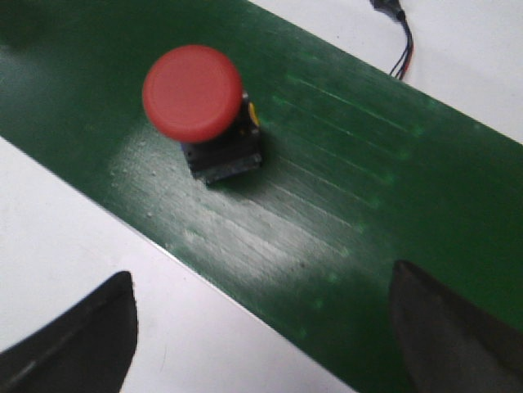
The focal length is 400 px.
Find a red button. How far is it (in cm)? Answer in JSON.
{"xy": [193, 90], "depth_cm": 15.6}
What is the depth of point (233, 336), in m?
0.266
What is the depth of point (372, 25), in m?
0.307
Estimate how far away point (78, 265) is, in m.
0.282
